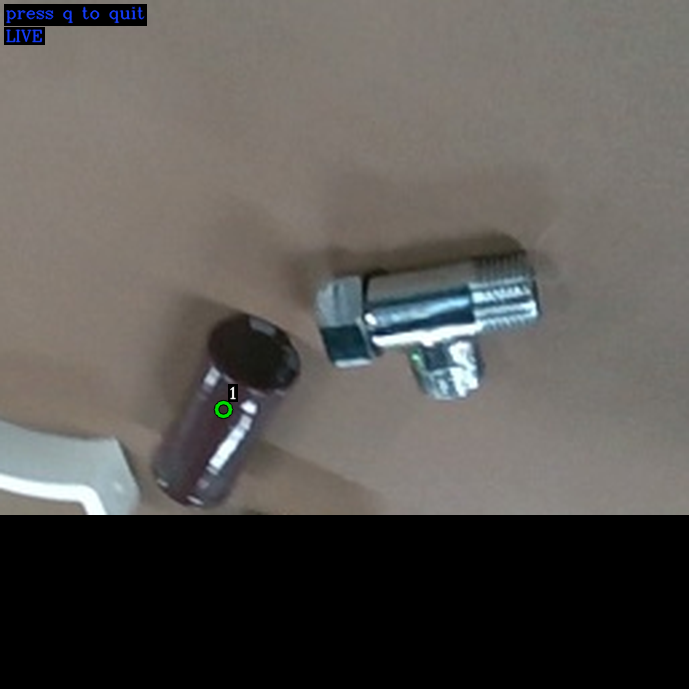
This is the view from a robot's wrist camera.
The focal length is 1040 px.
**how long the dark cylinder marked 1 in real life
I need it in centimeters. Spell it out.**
six centimetres

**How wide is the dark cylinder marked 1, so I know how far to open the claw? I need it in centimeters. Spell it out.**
two centimetres

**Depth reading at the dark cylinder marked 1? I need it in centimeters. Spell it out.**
thirty-one centimetres

